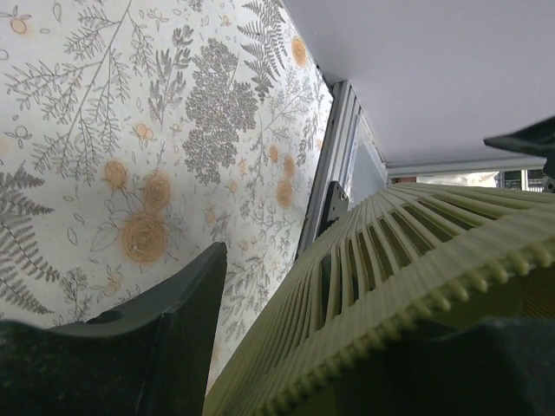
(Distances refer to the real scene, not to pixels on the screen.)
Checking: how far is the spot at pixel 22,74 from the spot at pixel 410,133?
69.9 cm
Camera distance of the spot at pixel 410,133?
73.7 cm
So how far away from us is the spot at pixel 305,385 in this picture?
7.9 cm
